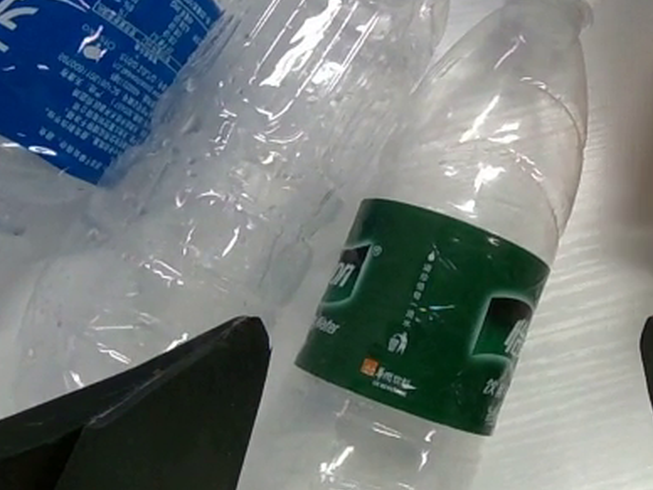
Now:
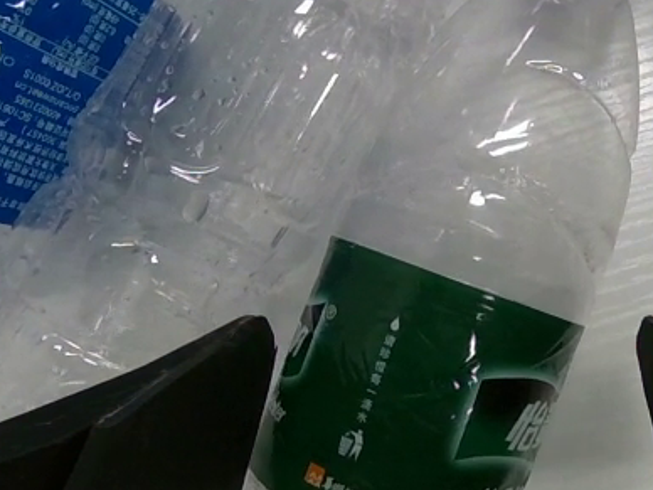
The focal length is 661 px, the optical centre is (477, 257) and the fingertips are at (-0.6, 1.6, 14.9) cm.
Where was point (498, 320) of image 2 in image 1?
[501, 254]
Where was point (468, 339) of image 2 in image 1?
[482, 267]
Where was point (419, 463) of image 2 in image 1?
[447, 357]
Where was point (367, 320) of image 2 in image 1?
[407, 254]
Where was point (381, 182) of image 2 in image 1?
[410, 157]
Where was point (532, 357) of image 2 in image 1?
[523, 284]
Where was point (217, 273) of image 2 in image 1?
[282, 222]
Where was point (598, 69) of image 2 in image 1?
[562, 87]
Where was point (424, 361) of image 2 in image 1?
[452, 282]
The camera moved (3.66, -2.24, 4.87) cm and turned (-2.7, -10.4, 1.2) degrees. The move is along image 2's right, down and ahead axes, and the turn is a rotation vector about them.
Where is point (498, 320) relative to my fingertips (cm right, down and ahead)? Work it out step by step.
Same point in image 1: (501, 254)
Lens distortion: small
Without the rotation = (501, 254) rotated by (2.7, 10.4, -1.2) degrees = (623, 221)
Parallax in x = 623 − 498 = 125 px
Pixels from centre = 623 − 477 = 146 px
Depth = (focal length × move right − pixels from centre × move ahead) / parallax = (661 × 3.66 − 146 × 4.87) / 125 = (2419.26 − 711.02) / 125 = 1708.24 / 125 = 13.7 cm
Right of the camera = (x − centre x) × depth / focal length = (498 − 477) × 13.7 / 661 = 0.4 cm
Down from the camera = (y − centre y) × depth / focal length = (320 − 257) × 13.7 / 661 = 1.3 cm
From the fingertips = (right, down, depth) − fingertips = (0.4, 1.3, 13.7) − (-0.6, 1.6, 14.9) = (1.0, -0.3, -1.2) cm
Between the fingers? maybe
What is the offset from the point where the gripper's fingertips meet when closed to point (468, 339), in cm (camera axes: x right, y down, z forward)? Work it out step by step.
Same point in image 1: (482, 267)
Lens distortion: small
Without the rotation = (482, 267) rotated by (2.7, 10.4, -1.2) degrees = (603, 234)
Parallax in x = 603 − 468 = 135 px
Pixels from centre = 603 − 477 = 126 px
Depth = (focal length × move right − pixels from centre × move ahead) / parallax = (661 × 3.66 − 126 × 4.87) / 135 = (2419.26 − 613.62) / 135 = 1805.64 / 135 = 13.4 cm
Right of the camera = (x − centre x) × depth / focal length = (468 − 477) × 13.4 / 661 = -0.2 cm
Down from the camera = (y − centre y) × depth / focal length = (339 − 257) × 13.4 / 661 = 1.7 cm
From the fingertips = (right, down, depth) − fingertips = (-0.2, 1.7, 13.4) − (-0.6, 1.6, 14.9) = (0.4, 0.1, -1.5) cm
Between the fingers? maybe
